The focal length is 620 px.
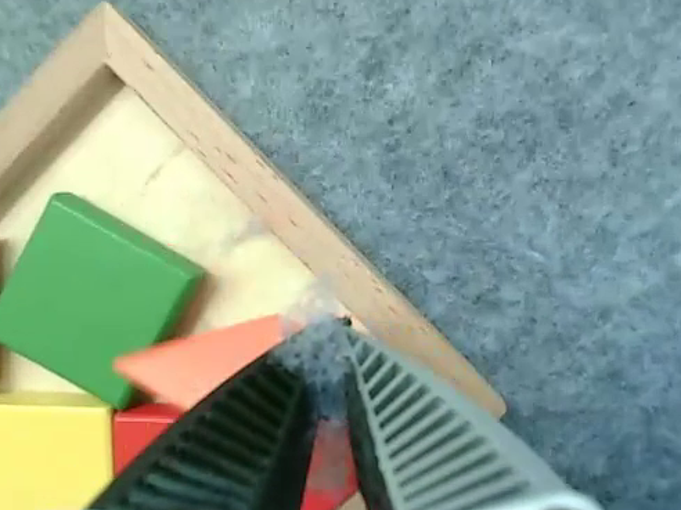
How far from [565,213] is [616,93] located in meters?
0.027

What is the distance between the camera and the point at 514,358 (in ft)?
0.453

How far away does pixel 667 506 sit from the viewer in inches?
5.44

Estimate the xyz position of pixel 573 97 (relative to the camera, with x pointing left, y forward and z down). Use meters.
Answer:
(-0.050, 0.131, -0.034)

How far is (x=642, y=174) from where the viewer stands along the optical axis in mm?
131

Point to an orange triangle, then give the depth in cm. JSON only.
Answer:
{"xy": [208, 354], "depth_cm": 13.4}

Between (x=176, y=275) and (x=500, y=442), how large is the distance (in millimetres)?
77

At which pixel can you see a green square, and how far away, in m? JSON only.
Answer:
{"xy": [92, 296], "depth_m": 0.135}

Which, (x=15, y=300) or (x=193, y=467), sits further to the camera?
(x=15, y=300)

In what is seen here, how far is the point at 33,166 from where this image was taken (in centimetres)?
14.2

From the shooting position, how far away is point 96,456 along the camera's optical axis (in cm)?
13.9

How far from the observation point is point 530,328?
13.7 centimetres

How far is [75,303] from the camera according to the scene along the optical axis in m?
0.135

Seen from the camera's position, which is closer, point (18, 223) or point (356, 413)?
point (356, 413)

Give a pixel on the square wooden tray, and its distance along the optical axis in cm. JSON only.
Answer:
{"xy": [269, 190], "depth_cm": 13.0}

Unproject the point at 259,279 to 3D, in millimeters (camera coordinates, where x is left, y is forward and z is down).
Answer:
(18, 139, 6)

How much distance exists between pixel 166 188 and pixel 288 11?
4.7cm

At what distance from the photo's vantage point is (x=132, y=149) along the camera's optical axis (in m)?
0.140

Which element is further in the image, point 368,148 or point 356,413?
point 368,148

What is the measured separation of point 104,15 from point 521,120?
8.9cm
